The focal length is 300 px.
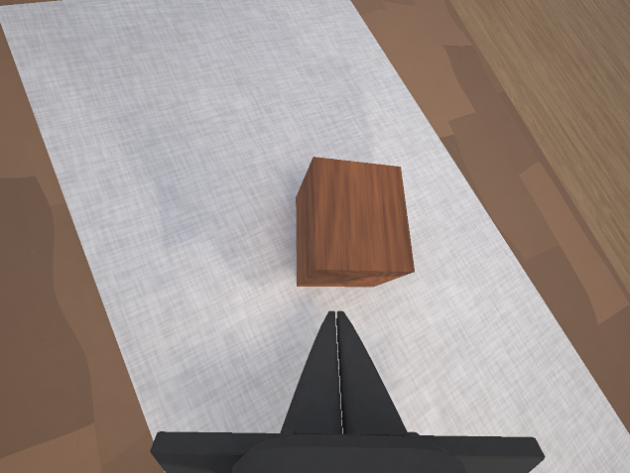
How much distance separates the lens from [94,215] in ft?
0.540

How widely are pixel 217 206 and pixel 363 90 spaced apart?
15.0cm

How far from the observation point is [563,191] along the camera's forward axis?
10.44 inches

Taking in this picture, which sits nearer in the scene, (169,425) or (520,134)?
(169,425)

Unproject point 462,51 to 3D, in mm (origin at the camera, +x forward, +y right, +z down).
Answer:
(293, 142, -179)

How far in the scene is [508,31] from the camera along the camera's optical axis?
140.3 centimetres

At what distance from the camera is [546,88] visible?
1335 mm

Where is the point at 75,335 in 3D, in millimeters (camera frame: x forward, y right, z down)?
(148, -117, 49)

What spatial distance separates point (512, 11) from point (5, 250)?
6.676ft

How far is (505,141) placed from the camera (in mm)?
268

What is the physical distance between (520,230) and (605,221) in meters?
1.324

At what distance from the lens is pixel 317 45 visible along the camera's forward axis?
0.803 ft

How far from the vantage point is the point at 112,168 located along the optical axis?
175mm

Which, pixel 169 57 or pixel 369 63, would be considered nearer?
pixel 169 57

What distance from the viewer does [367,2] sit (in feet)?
0.921

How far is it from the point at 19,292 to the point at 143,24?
0.187 meters

